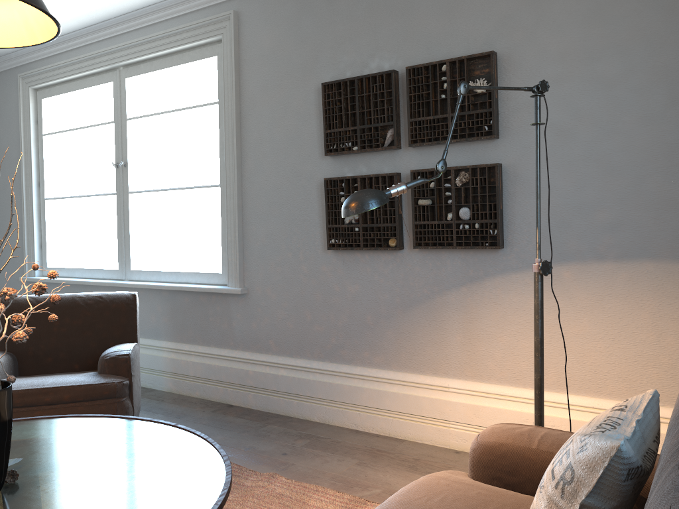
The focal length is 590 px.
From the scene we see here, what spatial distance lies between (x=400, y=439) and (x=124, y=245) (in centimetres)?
264

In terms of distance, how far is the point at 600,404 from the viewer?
8.71ft

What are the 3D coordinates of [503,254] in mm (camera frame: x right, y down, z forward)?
(807, 20, 2891)

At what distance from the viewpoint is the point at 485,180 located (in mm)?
2890

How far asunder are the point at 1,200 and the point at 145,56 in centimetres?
231

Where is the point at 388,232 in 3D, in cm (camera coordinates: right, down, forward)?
(27, -10, 317)

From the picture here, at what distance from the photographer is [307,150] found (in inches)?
139

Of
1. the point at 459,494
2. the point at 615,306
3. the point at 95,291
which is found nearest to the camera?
the point at 459,494

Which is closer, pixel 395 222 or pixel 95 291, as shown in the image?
pixel 395 222

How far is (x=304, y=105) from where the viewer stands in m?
3.52

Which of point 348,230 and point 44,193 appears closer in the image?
point 348,230

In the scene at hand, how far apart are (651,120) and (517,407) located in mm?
1443

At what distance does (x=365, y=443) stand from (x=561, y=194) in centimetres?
162

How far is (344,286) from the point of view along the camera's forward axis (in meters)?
3.41

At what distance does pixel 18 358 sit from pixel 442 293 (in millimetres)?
2343

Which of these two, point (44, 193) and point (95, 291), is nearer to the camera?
point (95, 291)

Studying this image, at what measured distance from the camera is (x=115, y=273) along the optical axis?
4.64 m

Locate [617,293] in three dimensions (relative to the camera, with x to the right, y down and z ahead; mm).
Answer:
(1237, 192, 2616)

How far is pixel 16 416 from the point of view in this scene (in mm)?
2621

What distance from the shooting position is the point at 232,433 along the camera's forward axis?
3.32 metres

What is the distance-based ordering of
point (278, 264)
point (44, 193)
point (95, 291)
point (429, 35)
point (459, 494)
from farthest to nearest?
point (44, 193) > point (95, 291) > point (278, 264) > point (429, 35) > point (459, 494)

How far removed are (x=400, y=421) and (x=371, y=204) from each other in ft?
5.94

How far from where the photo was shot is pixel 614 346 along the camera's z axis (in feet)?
8.63
